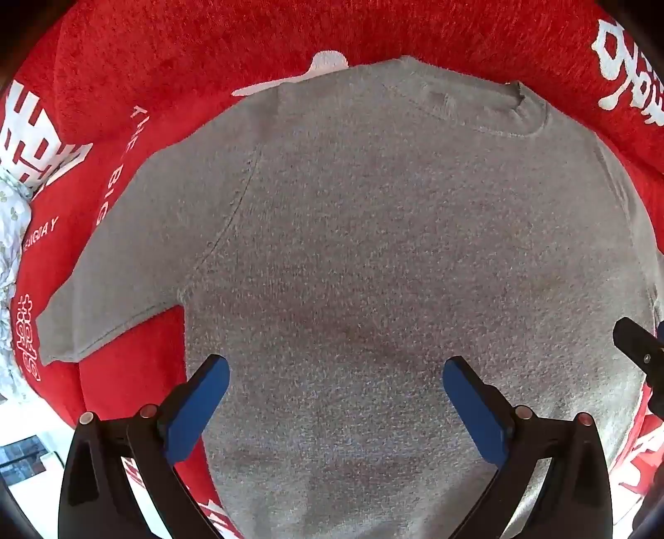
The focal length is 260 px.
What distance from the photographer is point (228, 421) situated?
0.134 metres

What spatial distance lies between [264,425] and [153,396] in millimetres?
107

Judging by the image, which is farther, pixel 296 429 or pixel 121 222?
pixel 121 222

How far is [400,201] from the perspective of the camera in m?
0.137

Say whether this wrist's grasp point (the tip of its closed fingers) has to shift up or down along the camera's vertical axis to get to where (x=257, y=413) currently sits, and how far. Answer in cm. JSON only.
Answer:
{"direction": "down", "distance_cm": 4.2}

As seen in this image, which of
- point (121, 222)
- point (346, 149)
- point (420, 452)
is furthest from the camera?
point (121, 222)

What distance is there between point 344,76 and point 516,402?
0.263 meters

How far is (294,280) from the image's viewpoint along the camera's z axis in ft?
0.439

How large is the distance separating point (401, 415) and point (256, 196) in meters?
0.151

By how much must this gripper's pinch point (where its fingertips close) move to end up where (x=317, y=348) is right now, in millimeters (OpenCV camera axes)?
(-8, -1, 0)

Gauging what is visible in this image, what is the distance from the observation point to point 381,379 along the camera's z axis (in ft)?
0.407

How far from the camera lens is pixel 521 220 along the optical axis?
127 millimetres

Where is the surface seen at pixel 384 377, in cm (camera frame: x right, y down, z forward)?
(2.6, 4.9, 12.4)

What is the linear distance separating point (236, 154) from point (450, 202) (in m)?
0.143

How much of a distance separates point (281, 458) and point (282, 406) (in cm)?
3.7

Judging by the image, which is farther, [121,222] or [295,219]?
[121,222]

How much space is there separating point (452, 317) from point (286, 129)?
0.525ft

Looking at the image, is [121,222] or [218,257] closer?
[218,257]

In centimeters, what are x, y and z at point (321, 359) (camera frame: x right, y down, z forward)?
(-0.7, 4.0, 12.9)

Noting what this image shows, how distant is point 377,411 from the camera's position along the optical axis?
0.122m

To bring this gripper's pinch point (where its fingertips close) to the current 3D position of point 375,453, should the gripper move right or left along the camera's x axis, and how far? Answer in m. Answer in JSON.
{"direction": "right", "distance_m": 0.024}

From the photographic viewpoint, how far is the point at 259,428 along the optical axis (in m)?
0.130

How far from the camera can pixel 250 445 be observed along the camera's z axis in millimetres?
130

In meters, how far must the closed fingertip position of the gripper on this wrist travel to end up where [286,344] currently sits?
0.025

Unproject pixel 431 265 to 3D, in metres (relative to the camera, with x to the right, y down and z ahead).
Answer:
(0.053, -0.009, 0.130)

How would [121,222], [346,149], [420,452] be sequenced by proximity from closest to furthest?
[420,452] < [346,149] < [121,222]

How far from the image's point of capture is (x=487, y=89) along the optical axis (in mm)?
153
